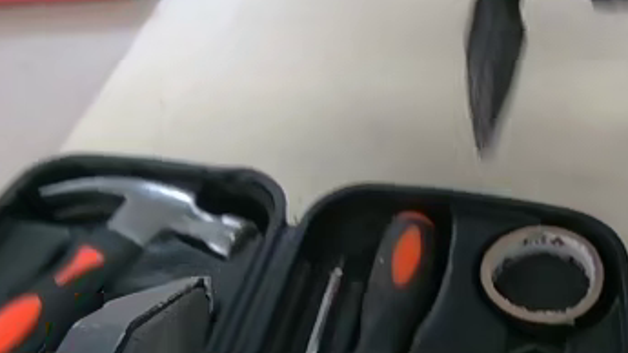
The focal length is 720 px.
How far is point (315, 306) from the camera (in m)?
0.279
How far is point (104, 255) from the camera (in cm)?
29.3
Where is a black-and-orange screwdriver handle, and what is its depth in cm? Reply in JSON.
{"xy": [397, 299], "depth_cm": 27.4}
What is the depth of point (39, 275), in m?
0.290
